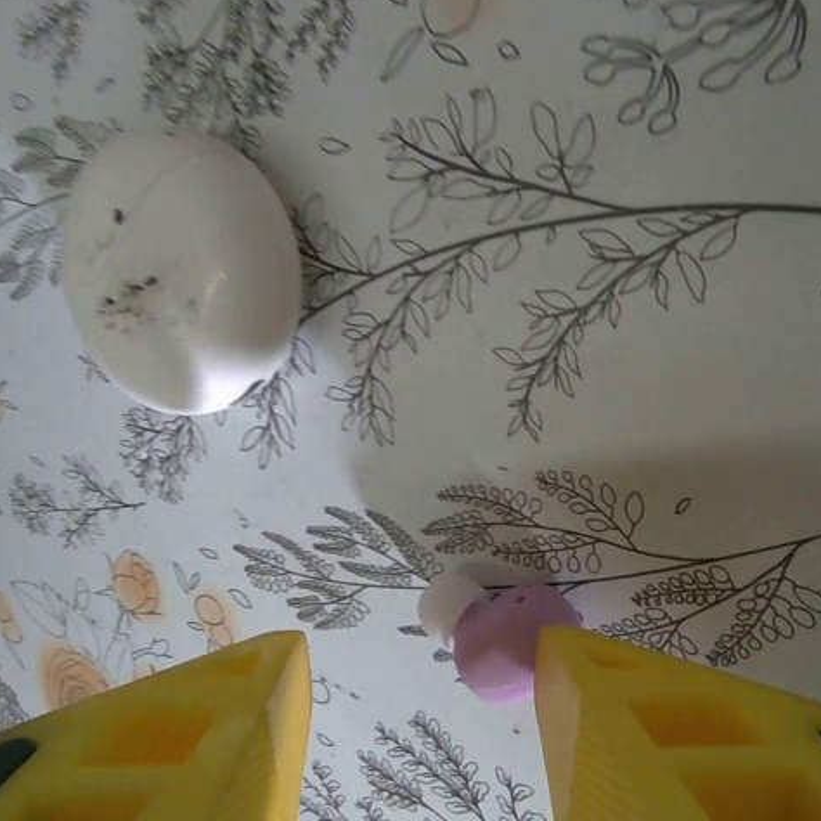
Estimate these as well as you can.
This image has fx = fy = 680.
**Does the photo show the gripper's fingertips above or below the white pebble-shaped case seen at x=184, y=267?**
below

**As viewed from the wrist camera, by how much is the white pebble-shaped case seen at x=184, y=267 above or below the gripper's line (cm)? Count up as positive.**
+4.7

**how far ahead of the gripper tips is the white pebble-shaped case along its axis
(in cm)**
3.5

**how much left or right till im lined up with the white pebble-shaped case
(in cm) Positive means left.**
+3.7

